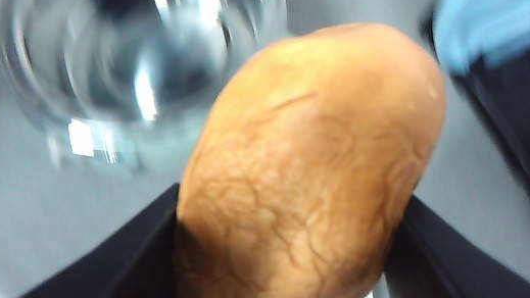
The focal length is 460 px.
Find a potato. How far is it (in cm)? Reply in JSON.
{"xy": [310, 168], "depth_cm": 8.1}
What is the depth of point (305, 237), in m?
0.081
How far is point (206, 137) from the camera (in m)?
0.093
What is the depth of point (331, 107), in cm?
8.4
